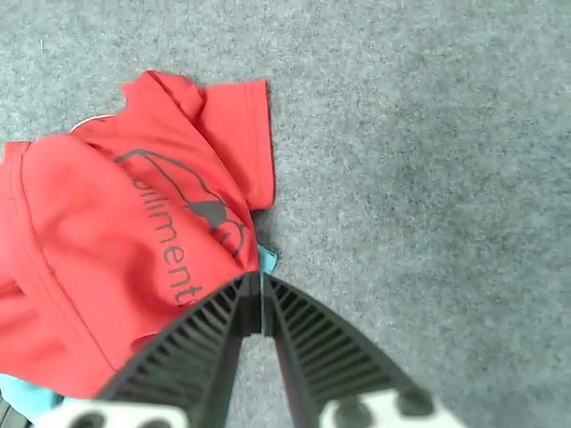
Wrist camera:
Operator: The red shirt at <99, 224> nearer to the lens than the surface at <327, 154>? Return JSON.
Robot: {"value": true}
